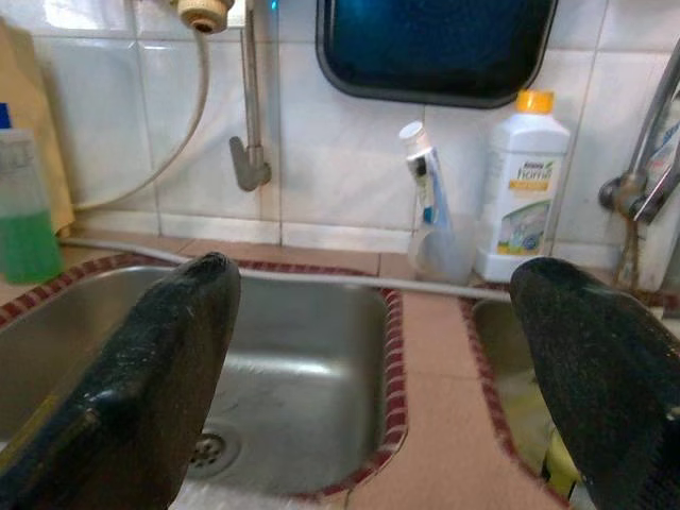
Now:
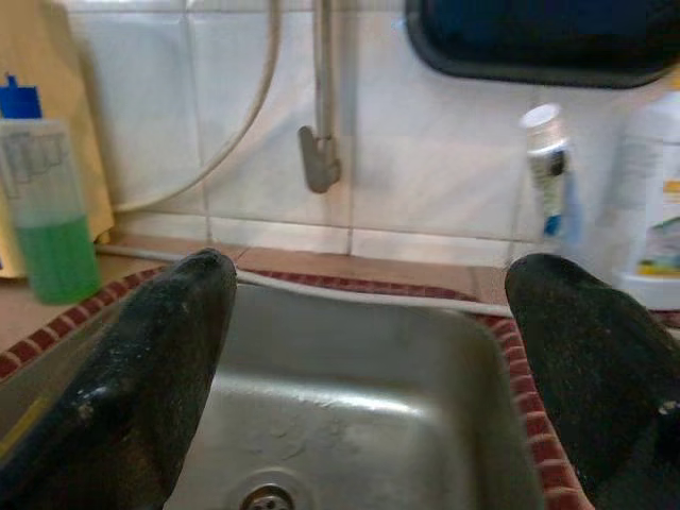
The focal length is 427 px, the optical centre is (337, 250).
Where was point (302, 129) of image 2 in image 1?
[232, 139]
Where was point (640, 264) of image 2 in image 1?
[499, 245]
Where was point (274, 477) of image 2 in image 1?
[212, 426]
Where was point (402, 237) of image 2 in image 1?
[323, 229]
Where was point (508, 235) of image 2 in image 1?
[409, 226]
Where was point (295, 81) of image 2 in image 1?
[230, 98]
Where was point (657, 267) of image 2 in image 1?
[510, 247]
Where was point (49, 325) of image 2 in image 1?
[17, 300]
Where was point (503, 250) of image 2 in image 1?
[405, 238]
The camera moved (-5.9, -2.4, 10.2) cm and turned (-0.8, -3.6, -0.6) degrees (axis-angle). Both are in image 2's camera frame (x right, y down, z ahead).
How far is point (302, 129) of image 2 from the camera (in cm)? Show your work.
Match in image 1: (232, 139)
Lens distortion: small
Without the rotation = (232, 139) rotated by (0.8, 3.6, 0.6) degrees = (261, 133)
Shift in x = 261 − 302 = -41 px
Pixels from centre = 261 − 337 = -76 px
Depth = (focal length × move right − pixels from centre × move ahead) ÷ shift = (427 × (-5.9) − (-76) × 10.2) ÷ (-41) = (-2519.3 − (-775.2)) ÷ (-41) = -1744.1 ÷ (-41) = 42.5 cm
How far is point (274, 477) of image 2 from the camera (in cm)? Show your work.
Match in image 1: (212, 426)
Lens distortion: small
Without the rotation = (212, 426) rotated by (0.8, 3.6, 0.6) degrees = (239, 415)
Shift in y = 415 − 477 = -62 px
Pixels from centre = 415 − 250 = 165 px
Depth = (focal length × move down − pixels from centre × move ahead) ÷ shift = (427 × (-2.4) − 165 × 10.2) ÷ (-62) = (-1024.8 − 1683) ÷ (-62) = -2707.8 ÷ (-62) = 43.7 cm
